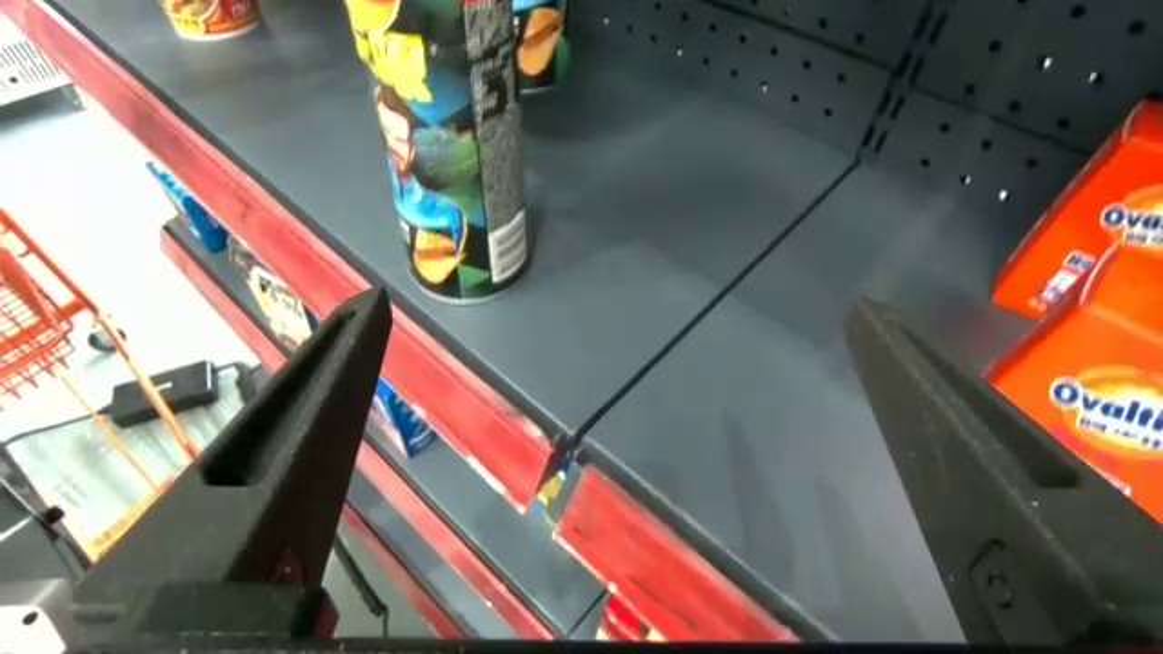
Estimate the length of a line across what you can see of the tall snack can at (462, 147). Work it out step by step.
True size ≈ 5.7 cm
Endpoints: (387, 153), (520, 144)
Apparent size = √((520 − 387)² + (153 − 144)²) = 133 px
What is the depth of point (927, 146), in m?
0.385
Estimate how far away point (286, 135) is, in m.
0.411
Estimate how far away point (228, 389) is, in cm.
134.4
